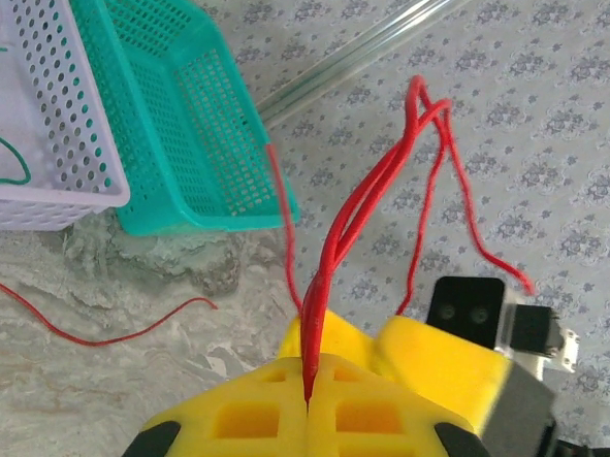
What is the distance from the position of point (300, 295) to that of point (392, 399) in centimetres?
69.4

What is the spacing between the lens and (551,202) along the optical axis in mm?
600

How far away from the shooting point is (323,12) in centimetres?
68.5

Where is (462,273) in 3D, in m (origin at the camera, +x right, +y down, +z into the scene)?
(0.249, 0.072, 0.640)

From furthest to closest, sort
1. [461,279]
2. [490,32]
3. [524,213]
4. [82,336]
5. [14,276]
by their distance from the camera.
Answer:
[490,32] > [524,213] > [82,336] > [14,276] > [461,279]

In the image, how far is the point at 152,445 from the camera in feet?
0.188

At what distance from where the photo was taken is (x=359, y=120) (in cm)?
76.9

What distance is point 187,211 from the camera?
0.352 metres

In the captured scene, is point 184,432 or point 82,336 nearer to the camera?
point 184,432

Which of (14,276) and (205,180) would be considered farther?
(205,180)

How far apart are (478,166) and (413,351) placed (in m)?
0.607

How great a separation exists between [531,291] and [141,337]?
0.531m

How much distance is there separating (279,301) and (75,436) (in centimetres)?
36.6

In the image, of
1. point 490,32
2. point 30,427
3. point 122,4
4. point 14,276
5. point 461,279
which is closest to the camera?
point 461,279

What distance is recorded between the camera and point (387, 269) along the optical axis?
2.287 feet

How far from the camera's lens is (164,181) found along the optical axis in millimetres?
347

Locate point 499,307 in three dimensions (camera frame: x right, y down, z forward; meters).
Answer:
(0.095, 0.039, 0.199)

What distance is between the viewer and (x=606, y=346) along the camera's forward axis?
1.778ft

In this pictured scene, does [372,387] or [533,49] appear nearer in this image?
[372,387]

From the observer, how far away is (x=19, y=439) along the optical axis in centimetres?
26.4

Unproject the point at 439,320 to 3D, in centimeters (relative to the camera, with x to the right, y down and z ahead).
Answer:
(7.2, 4.9, 21.6)

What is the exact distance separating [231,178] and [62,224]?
286 mm

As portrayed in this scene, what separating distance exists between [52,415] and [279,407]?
0.300 metres
